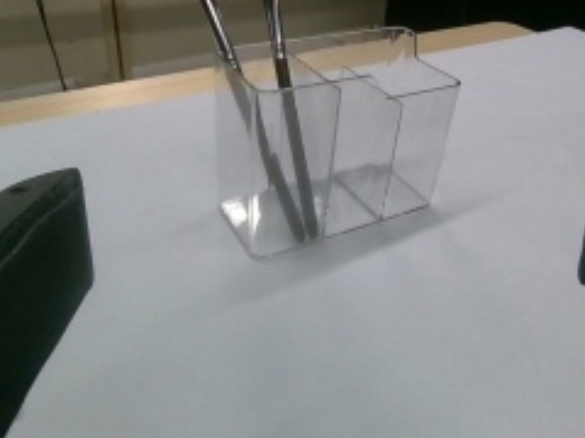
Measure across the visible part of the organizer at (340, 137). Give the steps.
Actual span ~ 11.3 cm
Opposite edges: (325, 35), (350, 227)
Span in pixels = sqrt((350 - 325)**2 + (227 - 35)**2) = 194 px
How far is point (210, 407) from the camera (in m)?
0.211
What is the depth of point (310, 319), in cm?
25.3
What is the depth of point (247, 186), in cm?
27.4
